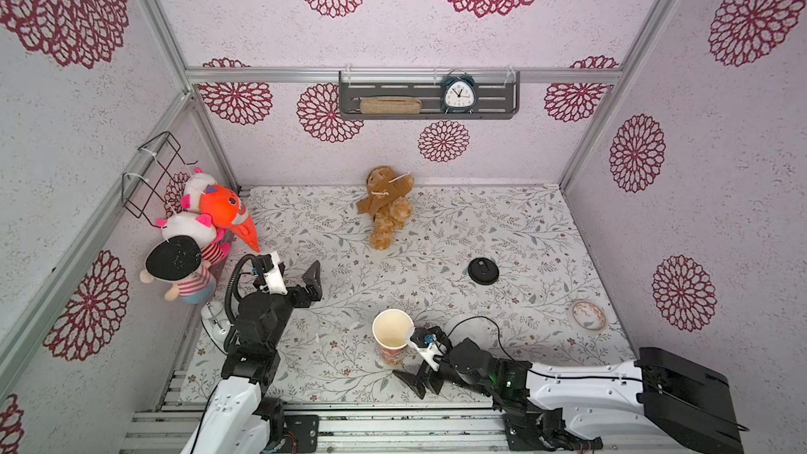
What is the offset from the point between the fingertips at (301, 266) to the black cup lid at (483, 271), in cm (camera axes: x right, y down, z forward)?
47.8, 4.2, 20.1
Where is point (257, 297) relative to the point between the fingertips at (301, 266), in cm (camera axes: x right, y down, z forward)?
-3.5, 3.2, -18.4
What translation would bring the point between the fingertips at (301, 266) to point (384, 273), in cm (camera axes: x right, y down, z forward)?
19.1, 5.1, 21.0
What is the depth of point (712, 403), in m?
0.450
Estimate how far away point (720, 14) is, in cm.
70.2
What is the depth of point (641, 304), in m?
0.921
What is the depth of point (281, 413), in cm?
68.0
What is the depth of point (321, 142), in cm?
113.9
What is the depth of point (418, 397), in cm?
71.8
